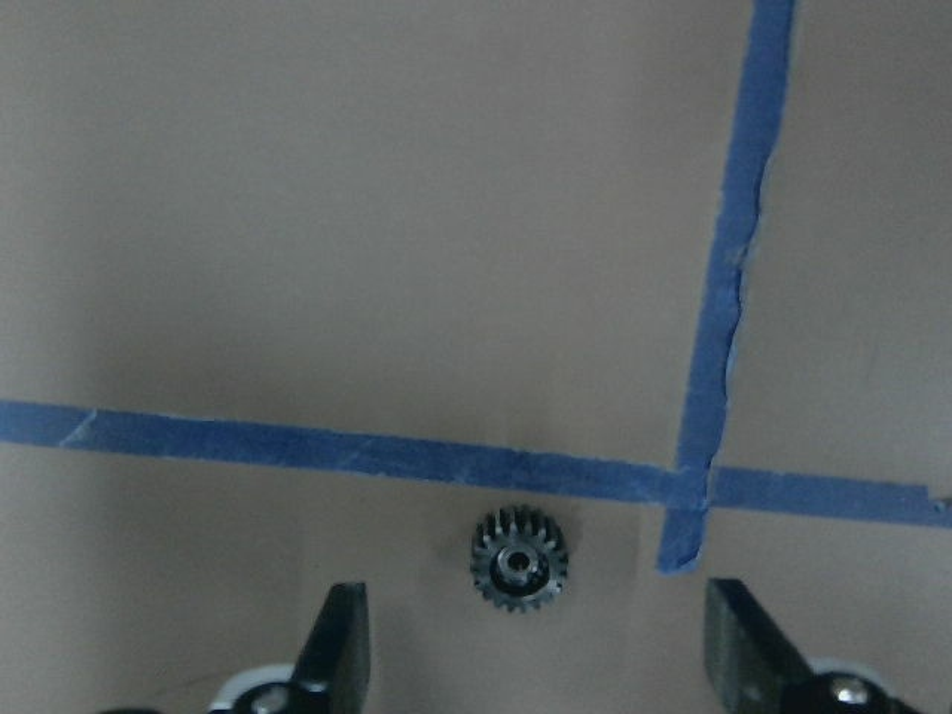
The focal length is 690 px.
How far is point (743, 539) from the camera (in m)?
0.16
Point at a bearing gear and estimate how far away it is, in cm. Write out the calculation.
Position in the image: (521, 557)
Opposite edges: (519, 506), (519, 609)
Size in pixels = 609 - 506 = 103 px
True size ≈ 2.3 cm
Depth = focal length × true size / size in pixels = 690 × 2.3 / 103 = 15.4 cm
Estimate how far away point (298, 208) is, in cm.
14.6
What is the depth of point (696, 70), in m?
0.14
